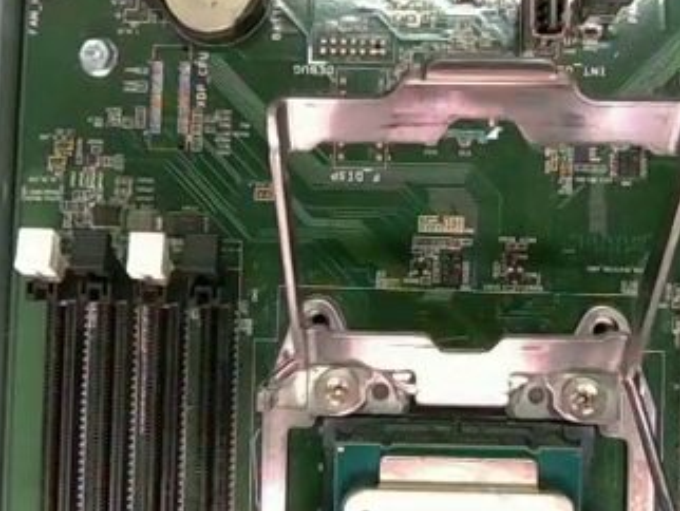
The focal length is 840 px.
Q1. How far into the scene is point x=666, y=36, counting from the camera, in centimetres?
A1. 16.1 cm

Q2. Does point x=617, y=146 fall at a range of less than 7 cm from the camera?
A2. no

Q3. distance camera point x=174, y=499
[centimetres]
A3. 16.6 cm

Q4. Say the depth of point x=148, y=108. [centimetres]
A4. 17.0 cm

